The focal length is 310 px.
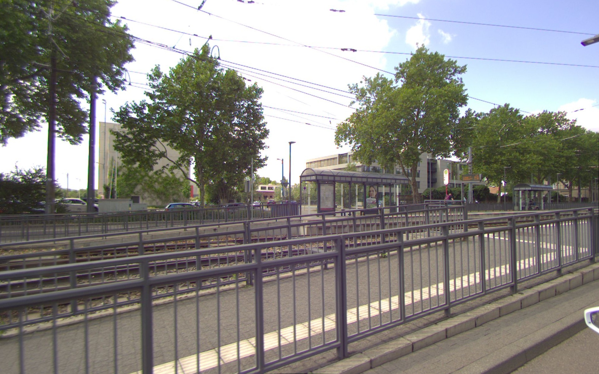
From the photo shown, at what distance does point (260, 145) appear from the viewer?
1021 inches

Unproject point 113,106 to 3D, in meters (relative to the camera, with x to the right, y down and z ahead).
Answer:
(-13.56, -5.71, 22.11)

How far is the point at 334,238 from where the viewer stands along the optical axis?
12.1 metres

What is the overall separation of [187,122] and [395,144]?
21492 millimetres

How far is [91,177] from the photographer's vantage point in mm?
21262

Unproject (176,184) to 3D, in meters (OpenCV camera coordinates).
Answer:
(-25.42, -0.85, 62.43)

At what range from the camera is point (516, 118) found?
48.1 metres

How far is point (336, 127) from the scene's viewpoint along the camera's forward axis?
39.9 metres

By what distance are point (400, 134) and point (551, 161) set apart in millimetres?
37288

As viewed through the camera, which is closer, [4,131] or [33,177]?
[33,177]

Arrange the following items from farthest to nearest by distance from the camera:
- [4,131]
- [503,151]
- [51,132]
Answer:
1. [503,151]
2. [4,131]
3. [51,132]

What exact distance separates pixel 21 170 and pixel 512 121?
6065 centimetres

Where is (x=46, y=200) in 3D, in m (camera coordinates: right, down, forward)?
(-16.52, 0.69, 19.83)

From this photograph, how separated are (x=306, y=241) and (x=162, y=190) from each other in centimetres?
5700

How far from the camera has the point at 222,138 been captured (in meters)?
25.2

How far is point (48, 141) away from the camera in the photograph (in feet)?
65.8

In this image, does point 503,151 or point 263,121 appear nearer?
point 263,121

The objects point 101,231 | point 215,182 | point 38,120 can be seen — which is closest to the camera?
point 101,231

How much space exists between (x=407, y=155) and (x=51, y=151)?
31149 millimetres

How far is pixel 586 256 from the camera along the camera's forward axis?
5245 mm

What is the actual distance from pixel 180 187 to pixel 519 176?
6036 centimetres

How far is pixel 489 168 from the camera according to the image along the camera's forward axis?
4824cm

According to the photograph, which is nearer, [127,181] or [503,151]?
[503,151]
